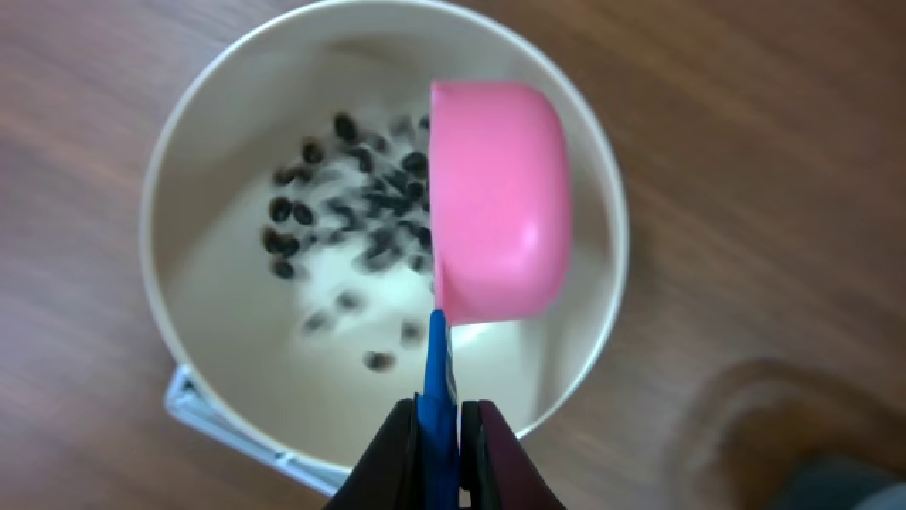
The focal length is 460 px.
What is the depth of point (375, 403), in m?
0.203
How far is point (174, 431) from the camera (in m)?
0.278
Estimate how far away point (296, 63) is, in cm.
16.8
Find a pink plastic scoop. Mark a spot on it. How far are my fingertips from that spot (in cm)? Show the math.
Where the fingertips would meet: at (447, 423), depth ≈ 9.5 cm
Pink plastic scoop: at (501, 203), depth ≈ 11.1 cm
Forward = object depth - fingertip depth = 11.1 - 9.5 = 1.6 cm
Right of the fingertips ≈ 1.3 cm
Down from the fingertips ≈ -4.7 cm
Straight-line distance = √(forward² + right² + down²) = √(1.6² + 1.3² + (-4.7)²) = 5.1 cm
